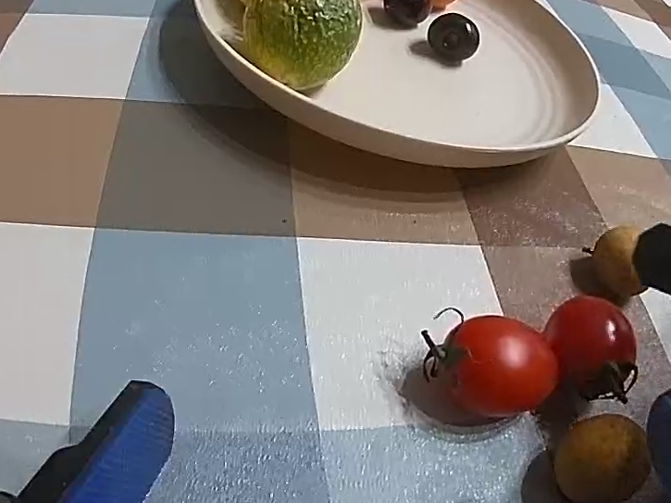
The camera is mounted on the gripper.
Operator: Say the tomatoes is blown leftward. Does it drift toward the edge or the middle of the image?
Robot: The middle
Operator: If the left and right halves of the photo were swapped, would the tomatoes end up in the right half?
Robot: No
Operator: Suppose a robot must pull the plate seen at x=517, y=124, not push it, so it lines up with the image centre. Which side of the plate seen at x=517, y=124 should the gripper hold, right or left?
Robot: Left
